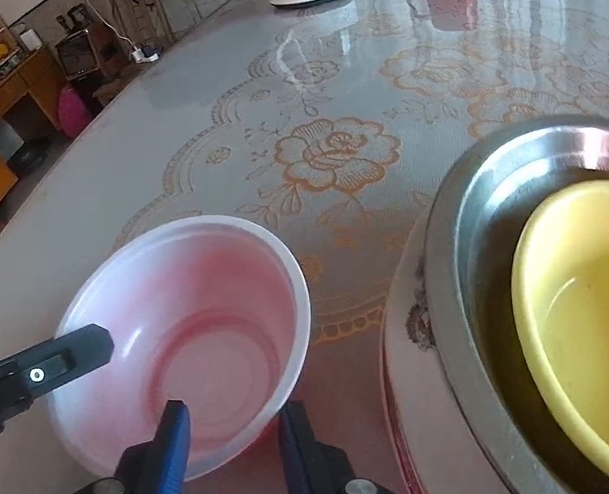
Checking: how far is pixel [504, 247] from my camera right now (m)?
0.136 m.
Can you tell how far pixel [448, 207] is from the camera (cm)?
12.3 cm.
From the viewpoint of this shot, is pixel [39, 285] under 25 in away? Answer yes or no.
Yes.
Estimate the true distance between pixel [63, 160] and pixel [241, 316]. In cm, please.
35.0 cm.
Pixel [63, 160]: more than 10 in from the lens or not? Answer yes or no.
Yes.
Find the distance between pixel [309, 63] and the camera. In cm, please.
37.4 cm.
